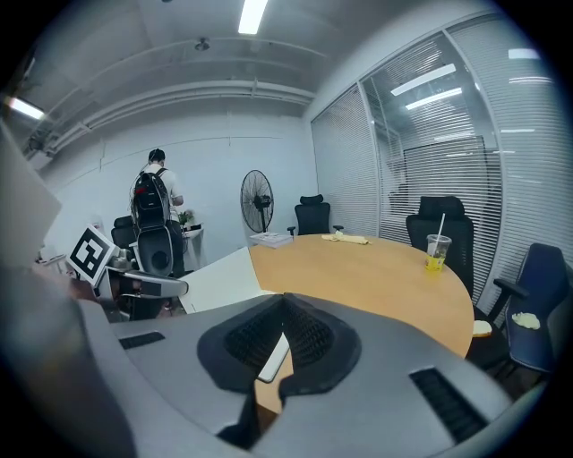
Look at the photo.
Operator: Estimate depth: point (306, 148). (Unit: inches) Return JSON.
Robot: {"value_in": 87.9}
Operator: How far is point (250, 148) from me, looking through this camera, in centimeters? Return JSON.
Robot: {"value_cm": 196.5}
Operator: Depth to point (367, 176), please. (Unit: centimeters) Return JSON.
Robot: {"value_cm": 127.1}
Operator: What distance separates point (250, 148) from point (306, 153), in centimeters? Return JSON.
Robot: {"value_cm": 98.0}
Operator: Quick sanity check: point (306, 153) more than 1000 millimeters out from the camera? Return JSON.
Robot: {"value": true}
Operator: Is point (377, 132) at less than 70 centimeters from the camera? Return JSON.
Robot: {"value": false}
